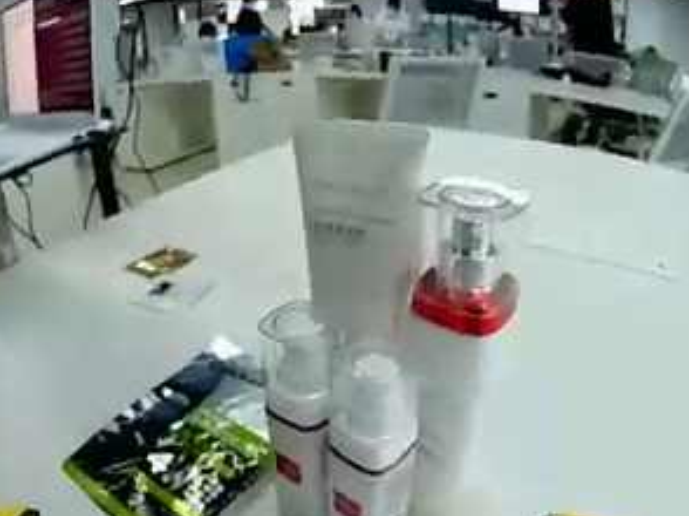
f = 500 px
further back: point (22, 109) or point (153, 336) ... point (22, 109)
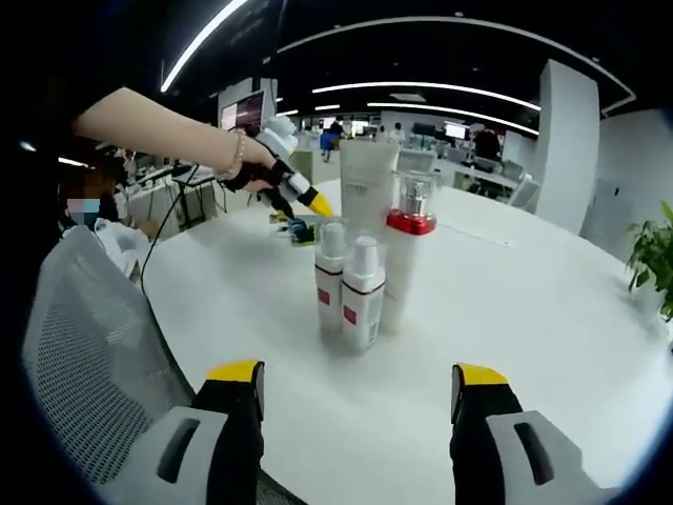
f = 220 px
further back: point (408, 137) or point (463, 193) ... point (408, 137)
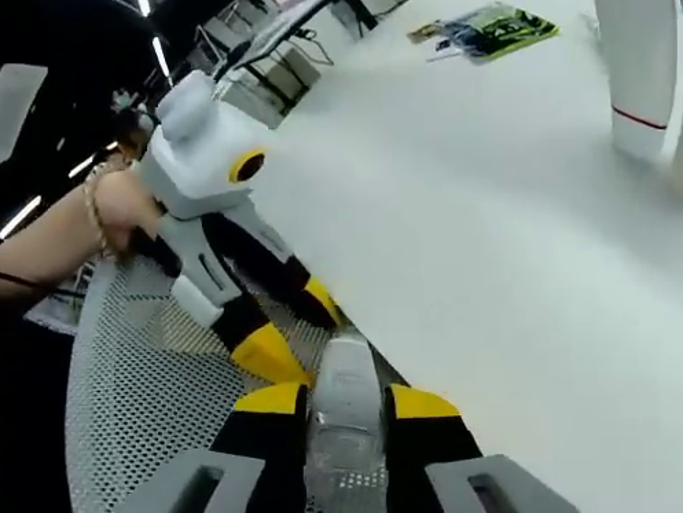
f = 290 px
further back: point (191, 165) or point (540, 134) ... point (540, 134)
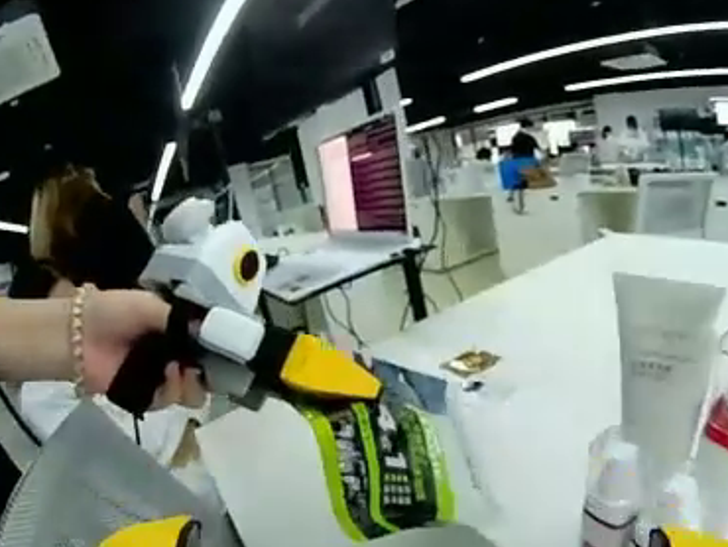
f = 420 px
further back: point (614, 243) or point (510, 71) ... point (510, 71)
